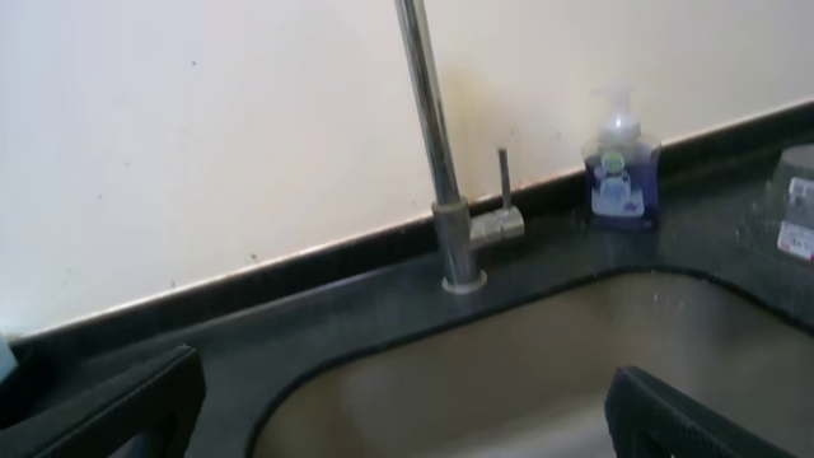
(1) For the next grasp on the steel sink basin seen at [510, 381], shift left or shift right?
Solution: Right, no doubt.
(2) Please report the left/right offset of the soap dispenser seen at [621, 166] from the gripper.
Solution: Something like 184 mm right.
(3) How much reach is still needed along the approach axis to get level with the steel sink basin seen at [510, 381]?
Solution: Around 127 mm to go.
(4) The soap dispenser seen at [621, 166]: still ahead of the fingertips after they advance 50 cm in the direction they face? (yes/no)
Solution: No
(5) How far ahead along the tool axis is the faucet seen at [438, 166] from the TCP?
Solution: Something like 270 mm.
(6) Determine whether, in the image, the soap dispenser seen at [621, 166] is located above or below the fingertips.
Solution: The soap dispenser seen at [621, 166] appears above the fingertips in the image.
